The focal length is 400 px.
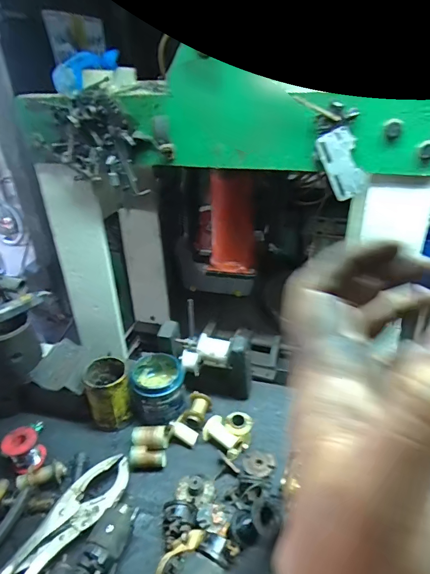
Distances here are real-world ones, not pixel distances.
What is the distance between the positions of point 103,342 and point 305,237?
615mm

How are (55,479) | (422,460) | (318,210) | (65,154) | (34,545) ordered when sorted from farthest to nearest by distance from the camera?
(318,210), (65,154), (55,479), (34,545), (422,460)

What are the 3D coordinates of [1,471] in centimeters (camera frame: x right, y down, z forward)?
(-35.7, 30.7, 66.0)

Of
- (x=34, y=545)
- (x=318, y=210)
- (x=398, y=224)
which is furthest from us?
(x=318, y=210)

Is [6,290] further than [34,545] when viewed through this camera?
Yes

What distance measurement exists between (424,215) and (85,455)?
686 mm

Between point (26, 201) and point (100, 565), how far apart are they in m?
1.832

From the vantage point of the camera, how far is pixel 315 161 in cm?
65.7

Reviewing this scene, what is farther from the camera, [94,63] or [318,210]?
[318,210]

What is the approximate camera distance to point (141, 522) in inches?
23.20

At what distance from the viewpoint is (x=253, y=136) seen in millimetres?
659

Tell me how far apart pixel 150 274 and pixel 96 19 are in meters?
1.683

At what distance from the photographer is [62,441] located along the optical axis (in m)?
0.710

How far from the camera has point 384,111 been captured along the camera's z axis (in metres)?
0.590

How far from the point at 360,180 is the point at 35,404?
2.319ft

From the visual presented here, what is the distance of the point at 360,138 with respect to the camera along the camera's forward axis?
610mm

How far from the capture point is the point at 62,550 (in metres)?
0.531

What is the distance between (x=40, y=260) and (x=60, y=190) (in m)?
1.563

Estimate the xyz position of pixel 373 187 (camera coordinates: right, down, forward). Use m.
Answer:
(0.266, -0.166, 0.662)

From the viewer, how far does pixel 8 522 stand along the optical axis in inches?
21.41

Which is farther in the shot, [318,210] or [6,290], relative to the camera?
[318,210]

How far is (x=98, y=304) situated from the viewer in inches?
38.24

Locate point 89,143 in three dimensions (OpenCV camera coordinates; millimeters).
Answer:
(-232, -265, 730)
